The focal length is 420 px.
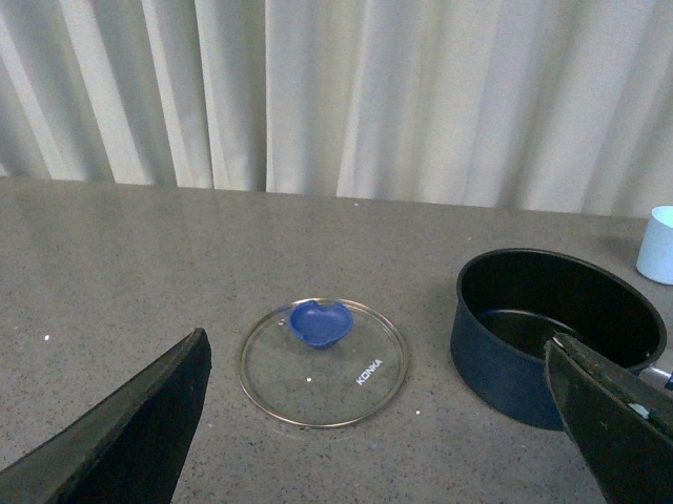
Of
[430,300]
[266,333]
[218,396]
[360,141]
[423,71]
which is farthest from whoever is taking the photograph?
[360,141]

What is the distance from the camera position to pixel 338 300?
49.4 centimetres

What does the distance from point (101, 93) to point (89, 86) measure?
0.068 feet

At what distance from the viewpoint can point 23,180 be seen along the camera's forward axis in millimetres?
822

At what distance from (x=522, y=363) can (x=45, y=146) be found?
860 mm

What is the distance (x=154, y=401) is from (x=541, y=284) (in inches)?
17.87

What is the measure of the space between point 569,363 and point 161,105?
2.543ft

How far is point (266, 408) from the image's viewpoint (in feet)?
1.19

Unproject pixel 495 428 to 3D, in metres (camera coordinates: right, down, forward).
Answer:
(0.136, 0.145, 0.355)

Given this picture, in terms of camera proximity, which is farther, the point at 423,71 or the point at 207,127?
the point at 207,127

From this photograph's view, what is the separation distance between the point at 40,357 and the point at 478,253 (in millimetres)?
540

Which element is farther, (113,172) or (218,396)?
(113,172)

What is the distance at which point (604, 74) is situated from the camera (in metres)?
0.57

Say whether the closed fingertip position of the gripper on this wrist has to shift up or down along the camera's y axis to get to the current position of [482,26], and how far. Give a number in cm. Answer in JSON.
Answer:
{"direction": "up", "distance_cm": 33.3}

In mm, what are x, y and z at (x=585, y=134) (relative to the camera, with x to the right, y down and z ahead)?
(374, -186, 623)

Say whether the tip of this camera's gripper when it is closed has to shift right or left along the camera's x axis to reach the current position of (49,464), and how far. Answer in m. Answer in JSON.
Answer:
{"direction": "left", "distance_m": 0.050}

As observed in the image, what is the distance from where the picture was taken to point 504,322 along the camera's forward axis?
461 millimetres

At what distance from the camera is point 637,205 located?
27.38 inches

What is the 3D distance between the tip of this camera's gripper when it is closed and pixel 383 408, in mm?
293

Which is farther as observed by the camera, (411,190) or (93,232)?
(411,190)

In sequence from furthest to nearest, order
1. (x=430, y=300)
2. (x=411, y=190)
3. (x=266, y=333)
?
(x=411, y=190) > (x=430, y=300) > (x=266, y=333)

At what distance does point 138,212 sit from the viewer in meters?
0.70

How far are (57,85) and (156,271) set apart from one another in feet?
1.44

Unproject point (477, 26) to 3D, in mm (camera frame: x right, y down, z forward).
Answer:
(191, -312, 559)

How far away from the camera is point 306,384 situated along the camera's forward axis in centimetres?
39.1

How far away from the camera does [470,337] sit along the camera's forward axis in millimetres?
364

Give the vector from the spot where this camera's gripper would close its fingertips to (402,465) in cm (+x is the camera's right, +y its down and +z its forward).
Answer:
(4.3, 14.1, 22.4)
